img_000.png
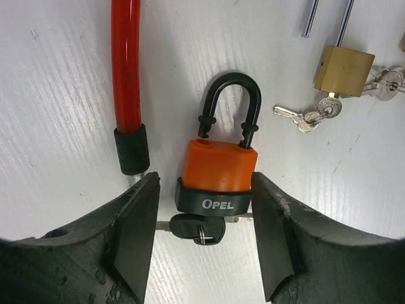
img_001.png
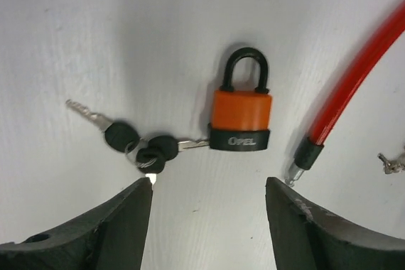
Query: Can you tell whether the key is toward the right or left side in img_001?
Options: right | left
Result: left
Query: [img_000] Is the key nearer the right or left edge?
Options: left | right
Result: right
